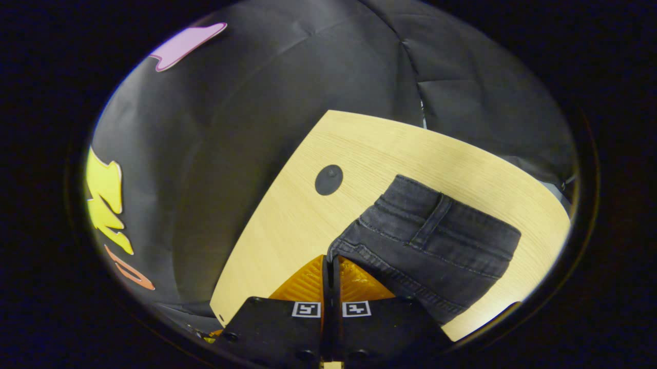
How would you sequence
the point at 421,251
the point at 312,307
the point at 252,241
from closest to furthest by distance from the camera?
the point at 312,307 < the point at 421,251 < the point at 252,241

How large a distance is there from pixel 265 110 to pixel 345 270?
344 millimetres

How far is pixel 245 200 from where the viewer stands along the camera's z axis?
0.371 metres

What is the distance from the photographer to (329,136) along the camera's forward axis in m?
0.304

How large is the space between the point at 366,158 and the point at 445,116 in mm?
571

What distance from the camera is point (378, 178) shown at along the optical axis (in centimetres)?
20.4

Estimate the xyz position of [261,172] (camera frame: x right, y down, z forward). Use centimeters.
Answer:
(-16.2, -4.4, 36.3)

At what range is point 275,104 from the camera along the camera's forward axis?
0.957 ft

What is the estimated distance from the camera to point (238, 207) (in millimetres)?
366

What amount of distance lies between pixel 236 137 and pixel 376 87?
0.376 m

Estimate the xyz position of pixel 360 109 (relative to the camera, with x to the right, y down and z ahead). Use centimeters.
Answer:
(8.2, -24.0, 38.2)

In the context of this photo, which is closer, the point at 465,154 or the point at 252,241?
the point at 465,154

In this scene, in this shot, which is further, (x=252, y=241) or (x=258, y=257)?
(x=252, y=241)

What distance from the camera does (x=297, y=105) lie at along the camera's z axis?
32.2 centimetres

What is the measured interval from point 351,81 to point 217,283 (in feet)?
2.926

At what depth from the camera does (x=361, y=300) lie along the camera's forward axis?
0.232 feet

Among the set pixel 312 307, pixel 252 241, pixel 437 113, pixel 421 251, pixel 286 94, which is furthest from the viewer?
pixel 437 113

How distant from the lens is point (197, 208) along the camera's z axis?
28.6 centimetres

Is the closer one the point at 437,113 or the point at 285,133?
the point at 285,133

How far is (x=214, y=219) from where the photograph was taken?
0.330m

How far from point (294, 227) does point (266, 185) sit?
18.2cm

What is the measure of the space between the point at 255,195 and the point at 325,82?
1.185ft

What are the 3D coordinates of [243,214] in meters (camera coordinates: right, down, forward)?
(-0.228, 0.077, 0.385)
